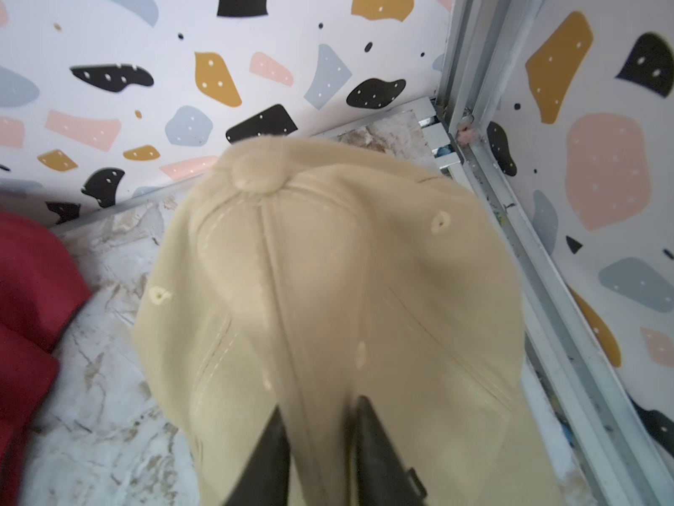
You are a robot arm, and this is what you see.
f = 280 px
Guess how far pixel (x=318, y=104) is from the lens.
Close to 23.2 centimetres.
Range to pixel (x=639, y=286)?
16.5 centimetres or so.
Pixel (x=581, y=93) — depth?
Roughly 16.5 centimetres from the viewpoint.
